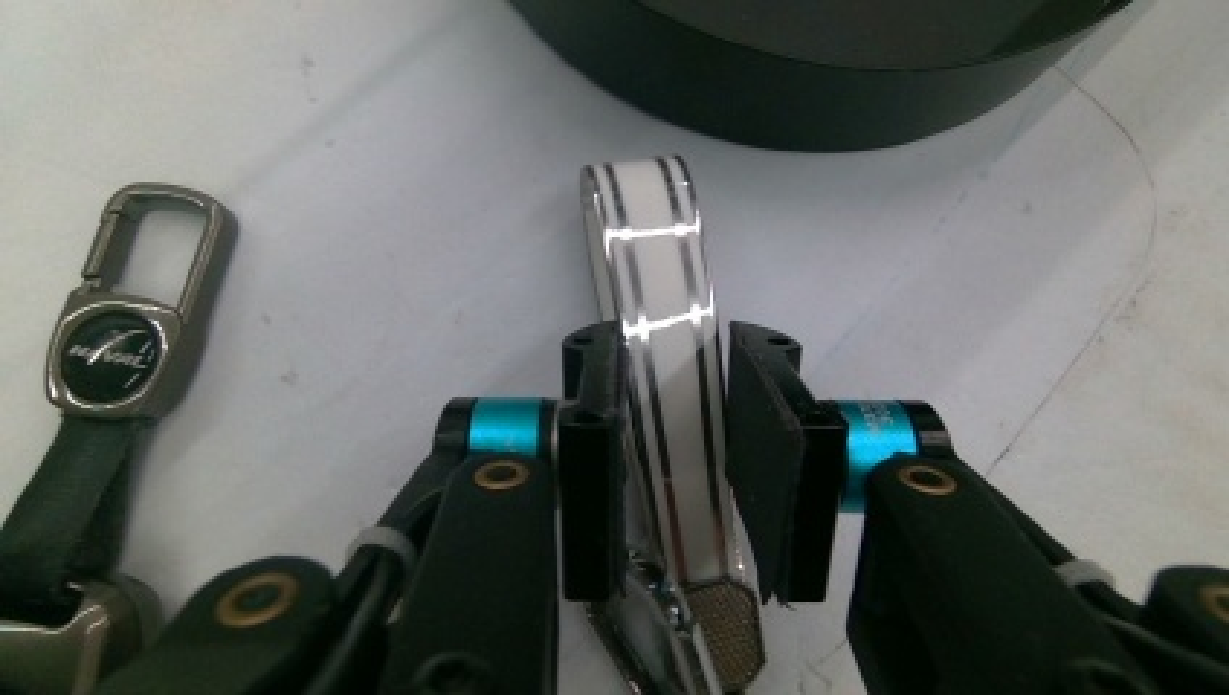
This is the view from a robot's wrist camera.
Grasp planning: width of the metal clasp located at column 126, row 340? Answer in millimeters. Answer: 21
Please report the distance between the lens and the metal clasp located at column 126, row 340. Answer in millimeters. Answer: 106
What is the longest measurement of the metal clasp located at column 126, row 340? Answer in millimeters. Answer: 42
